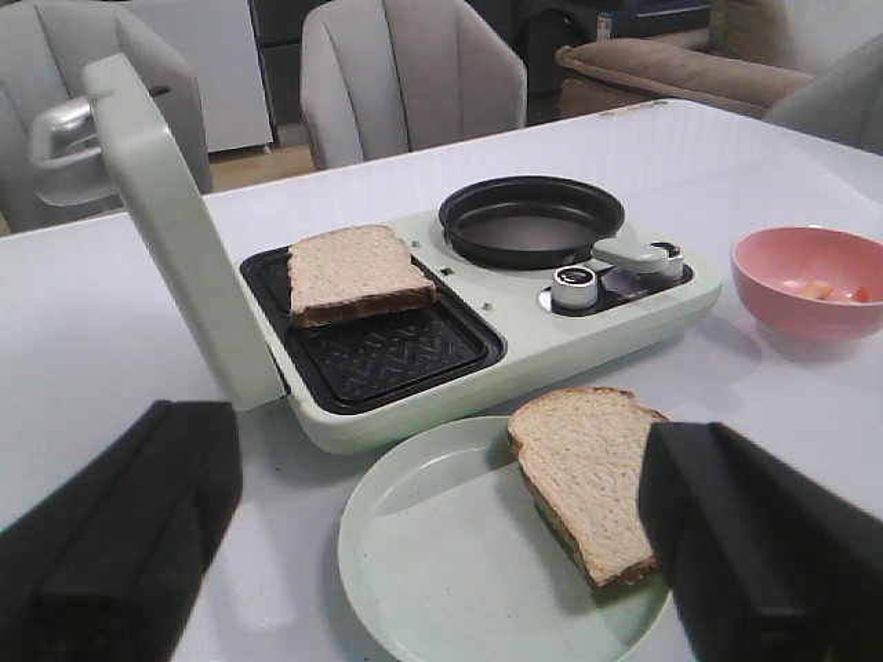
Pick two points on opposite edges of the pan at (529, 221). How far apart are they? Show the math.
True size ≈ 15.8 cm
Opposite edges: (442, 222), (622, 222)
Size in the image = 622 − 442 = 180 px
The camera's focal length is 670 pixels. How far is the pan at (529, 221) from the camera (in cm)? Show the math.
Distance from the camera = focal length × true size / size in the image = 670 × 15.8 / 180 = 58.8 cm
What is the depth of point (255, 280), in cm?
56.3
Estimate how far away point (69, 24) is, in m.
1.51
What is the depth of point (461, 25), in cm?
141.2
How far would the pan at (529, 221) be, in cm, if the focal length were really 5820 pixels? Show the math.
Distance from the camera = focal length × true size / size in the image = 5820 × 15.8 / 180 = 510.9 cm
